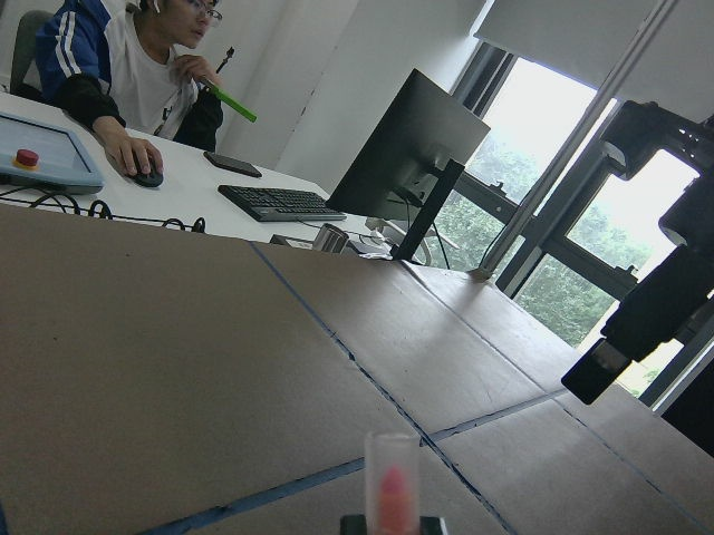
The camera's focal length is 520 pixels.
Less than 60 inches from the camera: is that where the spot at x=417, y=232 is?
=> Yes
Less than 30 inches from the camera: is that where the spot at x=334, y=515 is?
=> Yes
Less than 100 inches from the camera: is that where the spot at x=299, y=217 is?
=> Yes
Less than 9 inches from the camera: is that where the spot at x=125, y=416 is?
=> No
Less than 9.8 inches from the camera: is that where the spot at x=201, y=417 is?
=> No
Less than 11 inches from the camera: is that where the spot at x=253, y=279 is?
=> No
